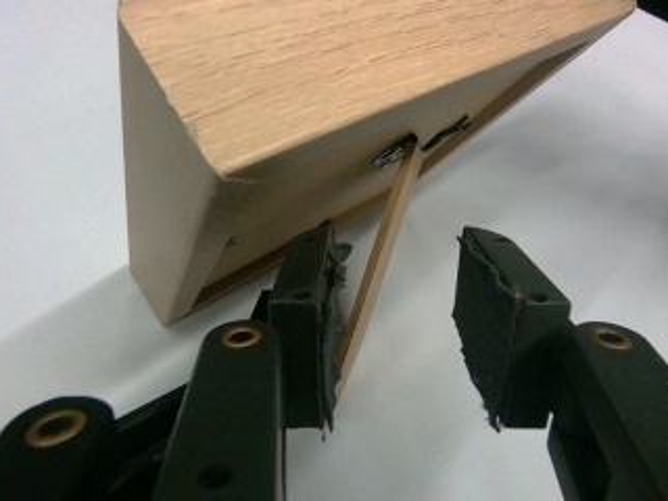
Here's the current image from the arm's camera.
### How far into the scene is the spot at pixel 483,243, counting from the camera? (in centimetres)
~9.3 cm

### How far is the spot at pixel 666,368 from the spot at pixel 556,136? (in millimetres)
~241 mm

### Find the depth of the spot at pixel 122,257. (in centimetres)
~17.4 cm

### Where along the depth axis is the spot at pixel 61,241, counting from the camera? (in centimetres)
~17.5 cm

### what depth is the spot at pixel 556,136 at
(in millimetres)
~267 mm

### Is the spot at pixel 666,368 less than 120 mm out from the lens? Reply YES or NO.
YES

